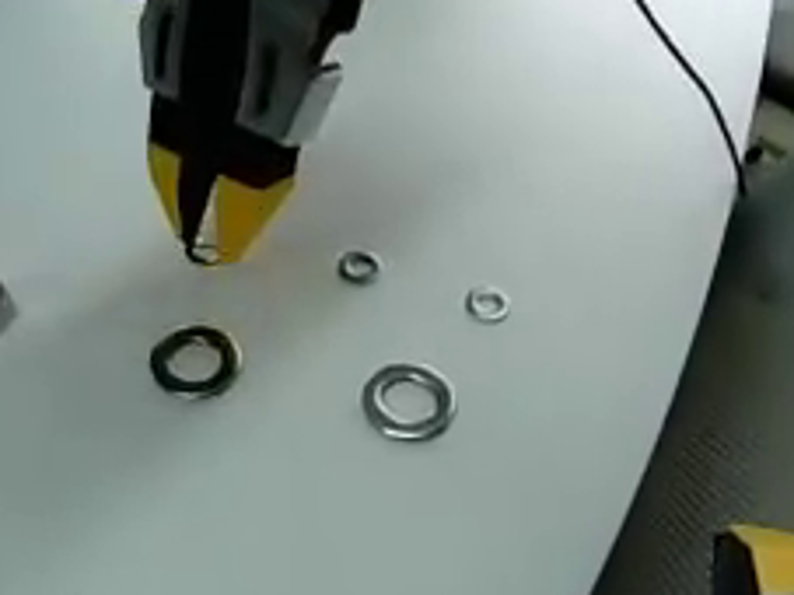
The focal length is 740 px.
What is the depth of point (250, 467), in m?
0.25
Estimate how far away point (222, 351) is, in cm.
28.6
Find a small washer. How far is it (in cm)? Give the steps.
Position in the image: (386, 379)
Endpoints: (362, 402), (456, 402)
Apparent size = 456 - 362 = 94 px
True size ≈ 3.6 cm
Distance = focal length × true size / apparent size = 740 × 3.6 / 94 = 28.3 cm
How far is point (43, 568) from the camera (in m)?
0.21
